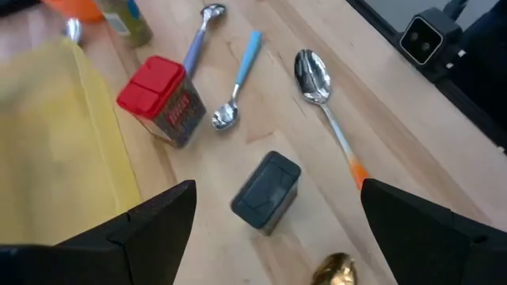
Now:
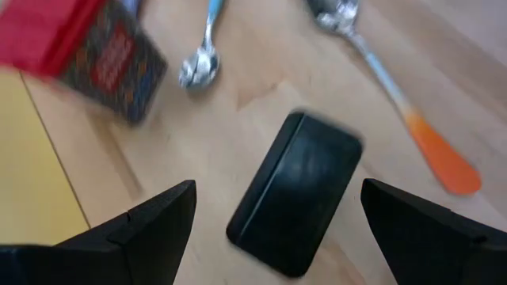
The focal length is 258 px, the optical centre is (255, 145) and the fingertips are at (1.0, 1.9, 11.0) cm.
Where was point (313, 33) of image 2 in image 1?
[301, 102]
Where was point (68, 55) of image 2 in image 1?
[160, 108]
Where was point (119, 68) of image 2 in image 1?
[179, 113]
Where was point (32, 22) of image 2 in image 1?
[146, 89]
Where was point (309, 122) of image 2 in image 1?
[278, 157]
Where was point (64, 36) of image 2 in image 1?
[161, 97]
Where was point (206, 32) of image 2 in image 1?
[232, 95]
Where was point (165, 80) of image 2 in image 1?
[203, 120]
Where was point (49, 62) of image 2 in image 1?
[151, 112]
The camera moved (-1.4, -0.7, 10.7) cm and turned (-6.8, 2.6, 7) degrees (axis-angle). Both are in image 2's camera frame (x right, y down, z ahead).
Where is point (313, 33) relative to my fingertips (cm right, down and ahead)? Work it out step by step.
Match in image 1: (301, 102)
Lens distortion: small
Corrected for the turn = (301, 102) rotated by (6.8, -2.6, -7) degrees = (283, 65)
Disparity in y = 65 - 33 = 32 px
Pixels from centre = 65 - 145 = -80 px
Depth = (focal length × move down - pixels from centre × move ahead) / disparity = (258 × (-0.7) - (-80) × 10.7) / 32 = (-180.6 - (-856)) / 32 = 675.4 / 32 = 21.1 cm
Right of the camera = (x - centre x) × depth / focal length = (313 - 255) × 21.1 / 258 = 4.7 cm
Down from the camera = (y - centre y) × depth / focal length = (33 - 145) × 21.1 / 258 = -9.2 cm
Offset = (right, down, depth) - fingertips = (4.7, -9.2, 21.1) - (1.0, 1.9, 11.0) = (3.7, -11.1, 10.1) cm
Between the fingers? no
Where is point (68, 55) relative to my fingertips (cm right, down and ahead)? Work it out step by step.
Match in image 1: (160, 108)
Lens distortion: small
Corrected for the turn = (160, 108) rotated by (6.8, -2.6, -7) degrees = (138, 88)
Disparity in x = 138 - 68 = 70 px
Pixels from centre = 138 - 255 = -117 px
Depth = (focal length × move right - pixels from centre × move ahead) / disparity = (258 × (-1.4) - (-117) × 10.7) / 70 = (-361.2 - (-1251.9)) / 70 = 890.7 / 70 = 12.7 cm
Right of the camera ≈ -9.4 cm
Down from the camera ≈ -4.5 cm
Offset = (right, down, depth) - fingertips = (-9.4, -4.5, 12.7) - (1.0, 1.9, 11.0) = (-10.4, -6.4, 1.7) cm
Between the fingers? no
